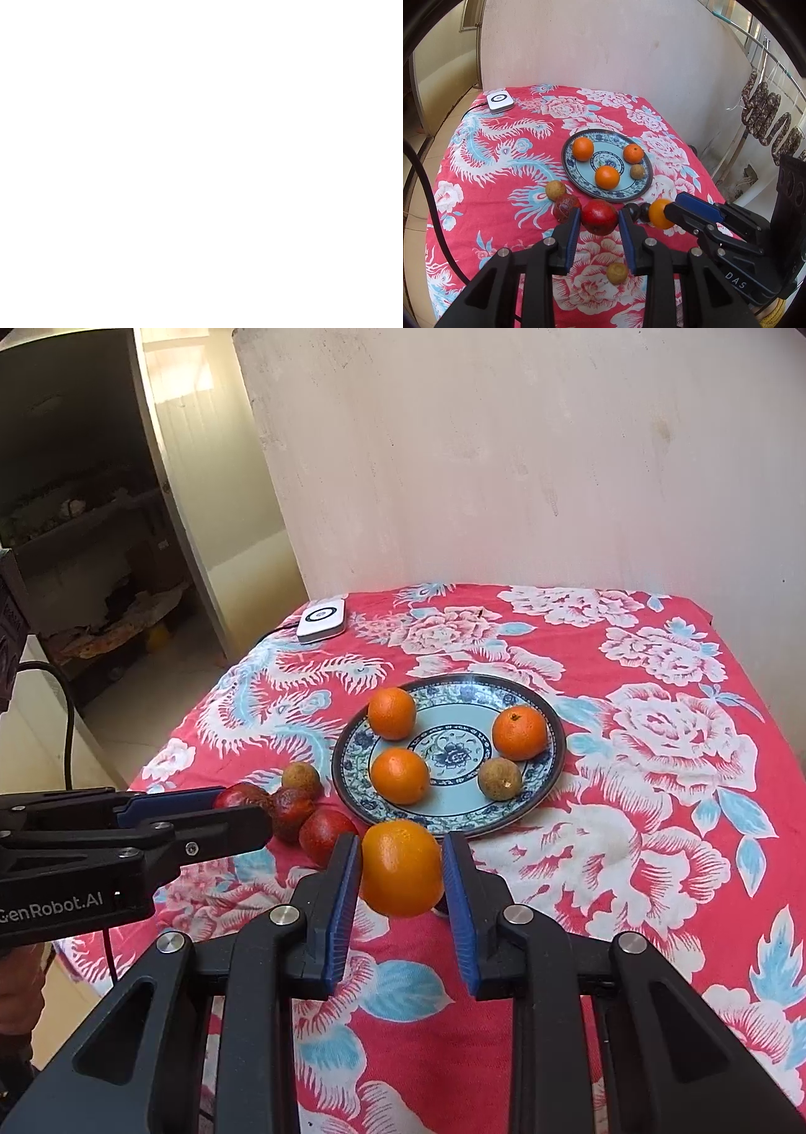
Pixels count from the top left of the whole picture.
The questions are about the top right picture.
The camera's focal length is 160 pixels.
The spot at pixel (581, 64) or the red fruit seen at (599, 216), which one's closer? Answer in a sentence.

Of the red fruit seen at (599, 216) and the spot at pixel (581, 64), the one in front from the camera's view is the red fruit seen at (599, 216).

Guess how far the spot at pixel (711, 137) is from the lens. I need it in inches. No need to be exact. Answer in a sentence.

From the lens, the spot at pixel (711, 137) is about 35 inches away.

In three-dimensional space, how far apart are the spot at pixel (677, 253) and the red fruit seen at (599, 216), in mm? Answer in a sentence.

The straight-line distance between the spot at pixel (677, 253) and the red fruit seen at (599, 216) is 62 millimetres.

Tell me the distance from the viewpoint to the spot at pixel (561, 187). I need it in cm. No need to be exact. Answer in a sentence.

Relative to the camera, the spot at pixel (561, 187) sits at a depth of 18 centimetres.

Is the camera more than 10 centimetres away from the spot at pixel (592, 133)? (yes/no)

yes

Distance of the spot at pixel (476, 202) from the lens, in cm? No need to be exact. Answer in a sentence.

The spot at pixel (476, 202) is at a depth of 15 centimetres.

